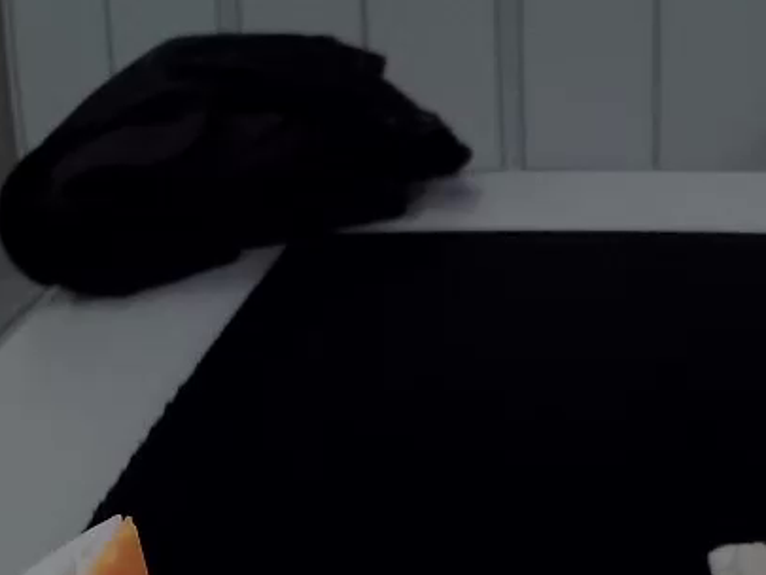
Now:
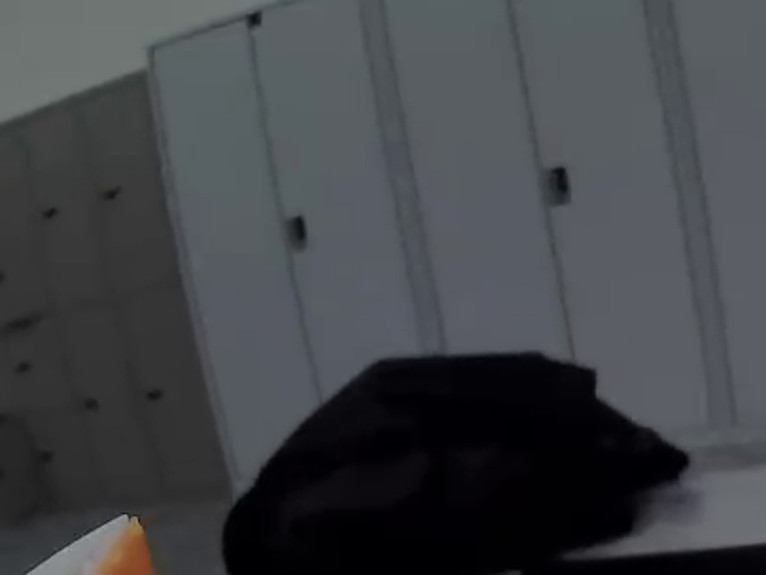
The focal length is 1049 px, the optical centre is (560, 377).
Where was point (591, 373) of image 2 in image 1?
[380, 59]
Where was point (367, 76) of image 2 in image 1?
out of view
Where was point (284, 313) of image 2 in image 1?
[94, 36]
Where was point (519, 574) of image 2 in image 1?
[283, 246]
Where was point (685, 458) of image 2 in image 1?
[467, 152]
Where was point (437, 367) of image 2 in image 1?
[229, 43]
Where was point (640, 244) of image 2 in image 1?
out of view
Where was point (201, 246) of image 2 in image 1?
out of view
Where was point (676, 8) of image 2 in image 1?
out of view
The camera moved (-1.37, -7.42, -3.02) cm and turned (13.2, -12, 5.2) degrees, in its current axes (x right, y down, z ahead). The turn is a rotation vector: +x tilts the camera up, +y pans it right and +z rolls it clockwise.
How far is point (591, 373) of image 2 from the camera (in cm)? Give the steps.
Same point in image 1: (380, 59)
Lens distortion: too large to triangulate
Depth ≈ 113.1 cm
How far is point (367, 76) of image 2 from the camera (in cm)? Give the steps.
Same point in image 1: out of view, so can't triangulate
Depth ≈ 352.3 cm
